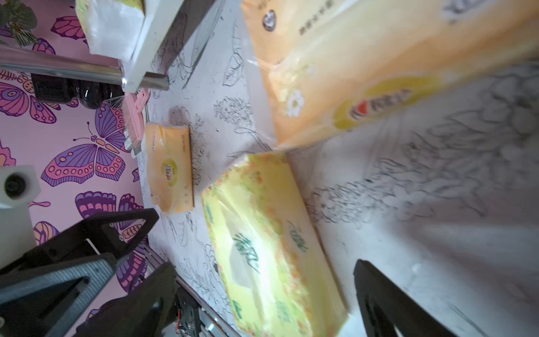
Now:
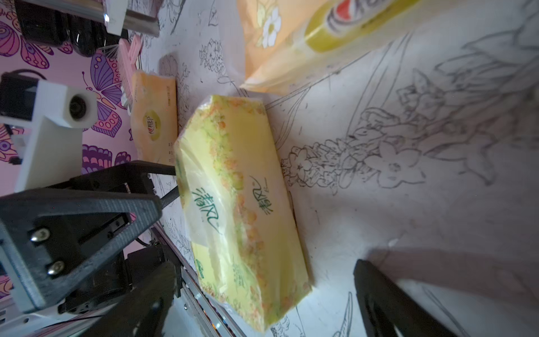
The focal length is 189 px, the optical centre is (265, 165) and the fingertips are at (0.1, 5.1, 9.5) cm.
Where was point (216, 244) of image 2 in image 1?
[257, 284]
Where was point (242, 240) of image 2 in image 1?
[287, 279]
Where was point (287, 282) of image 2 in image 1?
[328, 312]
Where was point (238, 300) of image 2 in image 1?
[285, 336]
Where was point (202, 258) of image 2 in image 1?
[241, 299]
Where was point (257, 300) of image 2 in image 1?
[307, 333]
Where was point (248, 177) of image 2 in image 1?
[285, 222]
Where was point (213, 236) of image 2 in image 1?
[253, 276]
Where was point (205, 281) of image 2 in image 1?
[243, 321]
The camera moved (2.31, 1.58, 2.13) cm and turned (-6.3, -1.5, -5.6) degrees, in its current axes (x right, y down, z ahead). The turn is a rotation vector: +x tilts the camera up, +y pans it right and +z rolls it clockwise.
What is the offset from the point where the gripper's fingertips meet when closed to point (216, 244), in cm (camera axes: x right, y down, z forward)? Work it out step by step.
Match in image 1: (257, 284)
Lens distortion: small
With the camera's turn undone = (257, 284) rotated by (6.3, 1.5, 5.6) degrees = (252, 256)
Disparity in x = 252 - 216 = 36 px
Pixels from centre = 252 - 265 = -13 px
Depth = (focal length · move right - pixels from centre · move ahead) / disparity = (189 · 2.31 - (-13) · 2.13) / 36 = (436.59 - (-27.69)) / 36 = 464.28 / 36 = 12.9 cm
Right of the camera ≈ -3.3 cm
Down from the camera ≈ 5.0 cm
Offset = (right, down, depth) - fingertips = (-3.3, 5.0, 12.9) - (0.1, 5.1, 9.5) = (-3.4, -0.1, 3.4) cm
Between the fingers? no
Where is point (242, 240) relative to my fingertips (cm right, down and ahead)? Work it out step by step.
Match in image 1: (287, 279)
Lens distortion: small
With the camera's turn undone = (287, 279) rotated by (6.3, 1.5, 5.6) degrees = (281, 254)
Disparity in x = 281 - 242 = 39 px
Pixels from centre = 281 - 265 = 16 px
Depth = (focal length · move right - pixels from centre · move ahead) / disparity = (189 · 2.31 - 16 · 2.13) / 39 = (436.59 - 34.08) / 39 = 402.51 / 39 = 10.3 cm
Right of the camera ≈ -1.2 cm
Down from the camera ≈ 3.8 cm
Offset = (right, down, depth) - fingertips = (-1.2, 3.8, 10.3) - (0.1, 5.1, 9.5) = (-1.3, -1.3, 0.8) cm
Between the fingers? maybe
